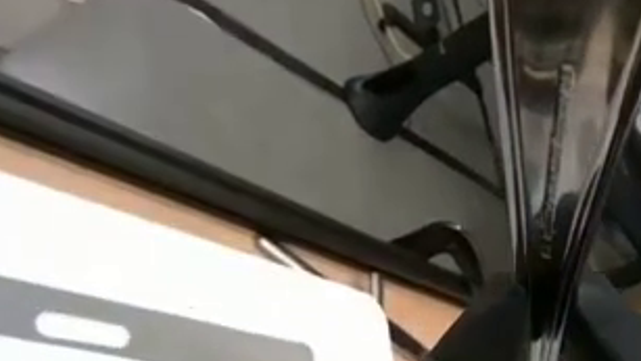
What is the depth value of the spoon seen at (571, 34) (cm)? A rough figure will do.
Looks like 9 cm.

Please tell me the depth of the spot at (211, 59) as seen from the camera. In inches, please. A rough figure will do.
78 in, roughly.

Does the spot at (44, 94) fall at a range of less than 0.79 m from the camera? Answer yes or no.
yes

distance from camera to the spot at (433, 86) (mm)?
Somewhere near 2378 mm.

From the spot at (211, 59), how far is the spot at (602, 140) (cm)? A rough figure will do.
They're about 196 cm apart.

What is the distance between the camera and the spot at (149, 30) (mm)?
1845 mm or so.

